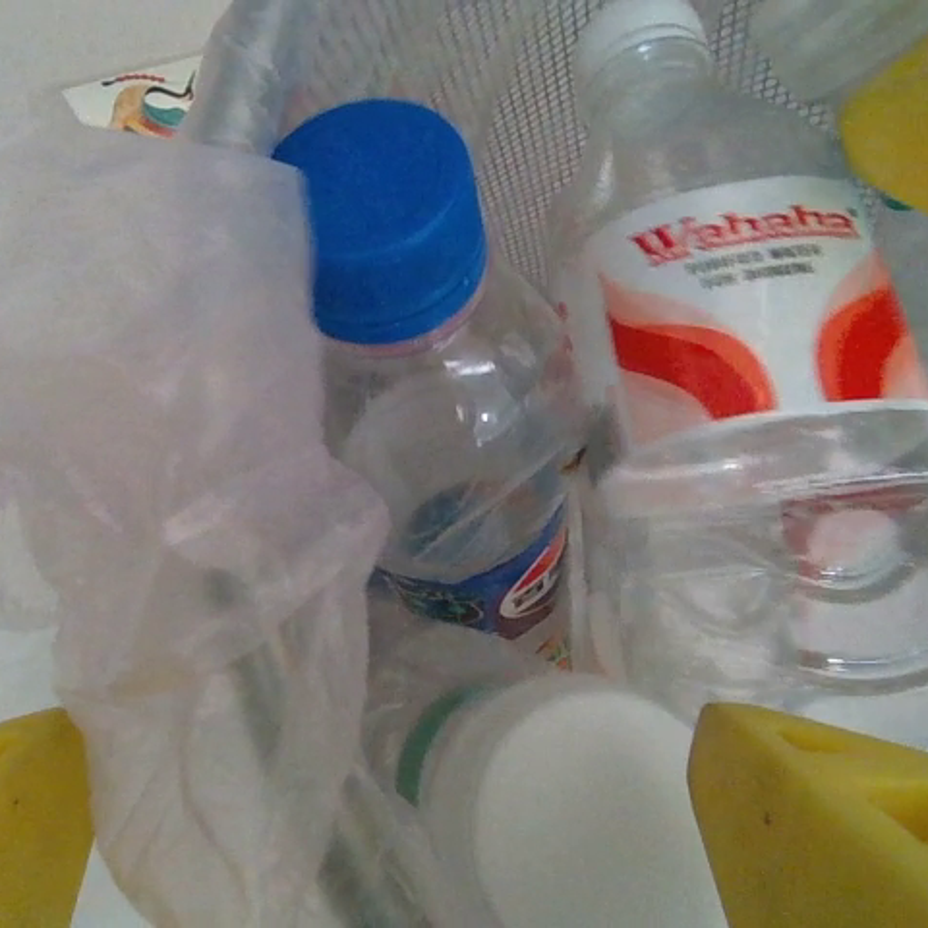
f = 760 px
<question>Reading the image from left to right, which do you come to first, the white cap at (598, 39) or the blue-capped bottle at (451, 387)?</question>
<answer>the blue-capped bottle</answer>
<question>Numbering the items starting from the image's right edge, which gets number 1, the white cap at (598, 39) or the blue-capped bottle at (451, 387)?</question>
<answer>the white cap</answer>
<question>Suppose the image is mirrored top-to-bottom; is the white cap at (598, 39) then positioned higher in it than the blue-capped bottle at (451, 387)?</question>
<answer>no</answer>
